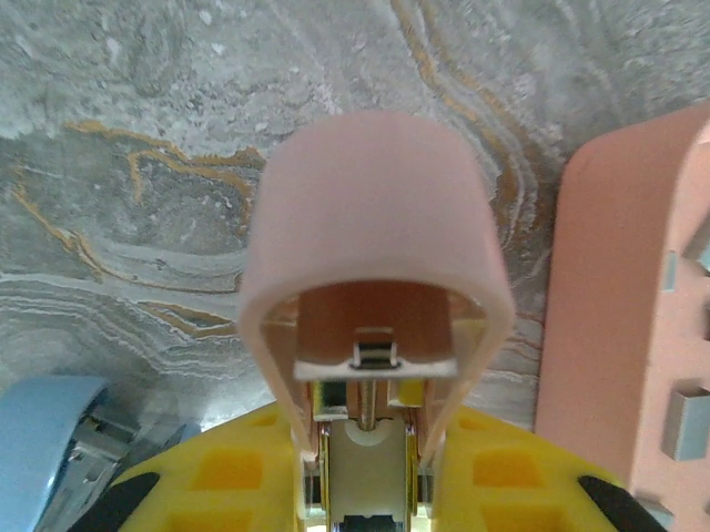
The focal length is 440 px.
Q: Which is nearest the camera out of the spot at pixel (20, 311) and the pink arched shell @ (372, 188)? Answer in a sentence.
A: From the camera's viewpoint, the closer of the spot at pixel (20, 311) and the pink arched shell @ (372, 188) is the pink arched shell @ (372, 188).
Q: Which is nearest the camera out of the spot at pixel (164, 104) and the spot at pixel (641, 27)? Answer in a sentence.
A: From the camera's viewpoint, the closer of the spot at pixel (164, 104) and the spot at pixel (641, 27) is the spot at pixel (164, 104).
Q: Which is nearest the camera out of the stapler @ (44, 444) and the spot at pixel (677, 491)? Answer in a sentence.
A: From the camera's viewpoint, the closer of the stapler @ (44, 444) and the spot at pixel (677, 491) is the stapler @ (44, 444).
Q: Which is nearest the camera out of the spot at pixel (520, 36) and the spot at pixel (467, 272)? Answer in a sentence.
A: From the camera's viewpoint, the closer of the spot at pixel (520, 36) and the spot at pixel (467, 272) is the spot at pixel (467, 272).
